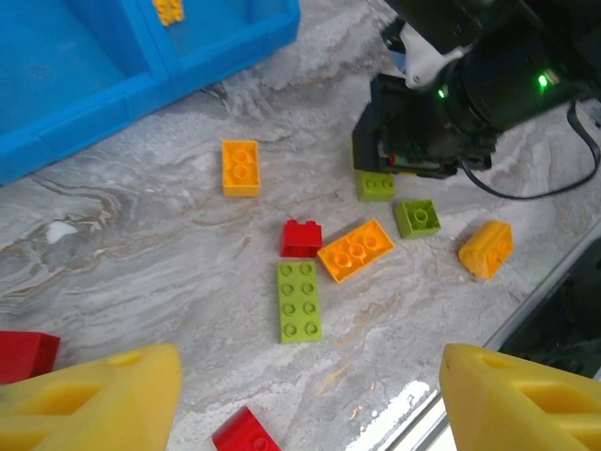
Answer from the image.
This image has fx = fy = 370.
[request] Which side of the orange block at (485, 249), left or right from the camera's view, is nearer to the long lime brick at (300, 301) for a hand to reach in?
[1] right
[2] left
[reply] [2]
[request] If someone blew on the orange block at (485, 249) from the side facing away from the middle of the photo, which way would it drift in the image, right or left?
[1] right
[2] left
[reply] [2]
